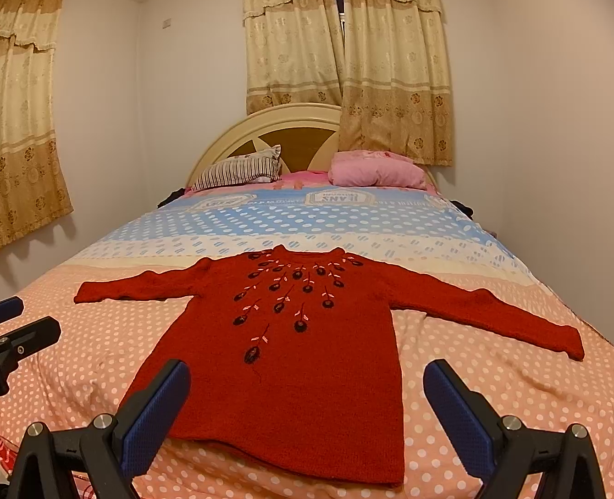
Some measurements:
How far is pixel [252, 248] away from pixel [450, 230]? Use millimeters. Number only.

607

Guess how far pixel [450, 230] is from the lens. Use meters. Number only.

0.820

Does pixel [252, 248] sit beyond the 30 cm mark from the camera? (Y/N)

Y

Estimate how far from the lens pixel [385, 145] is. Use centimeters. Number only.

182.7

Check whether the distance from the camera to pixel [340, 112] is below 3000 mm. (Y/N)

Y

